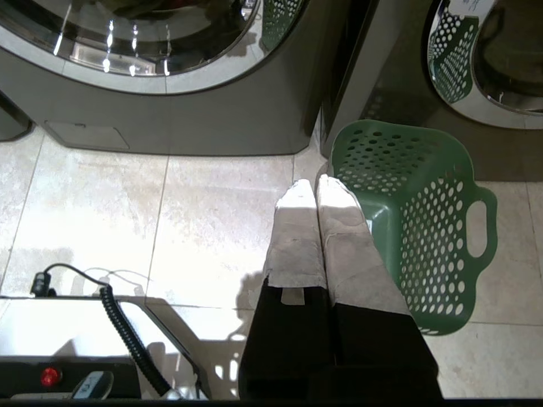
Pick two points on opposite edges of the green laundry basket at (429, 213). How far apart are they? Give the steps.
Actual span ≈ 35.5 cm
Edges: (378, 121), (475, 295)
Apparent span = √((475 − 378)² + (295 − 121)²) = 199 px
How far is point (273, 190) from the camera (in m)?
0.96
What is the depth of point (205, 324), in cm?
84.4
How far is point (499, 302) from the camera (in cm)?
91.8
